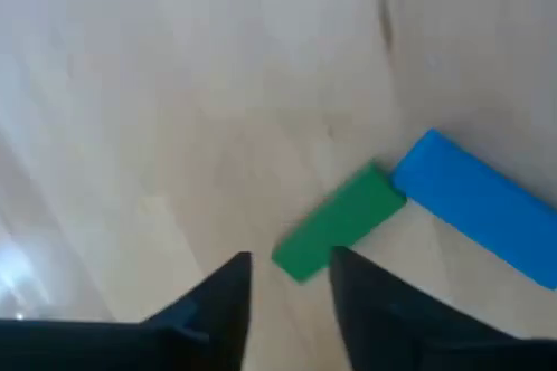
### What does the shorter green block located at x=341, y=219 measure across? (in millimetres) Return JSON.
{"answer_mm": 27}

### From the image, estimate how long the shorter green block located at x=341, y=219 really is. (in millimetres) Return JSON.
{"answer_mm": 76}

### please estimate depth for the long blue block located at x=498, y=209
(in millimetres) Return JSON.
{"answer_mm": 162}

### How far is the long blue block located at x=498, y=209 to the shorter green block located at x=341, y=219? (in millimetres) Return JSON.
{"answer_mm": 70}

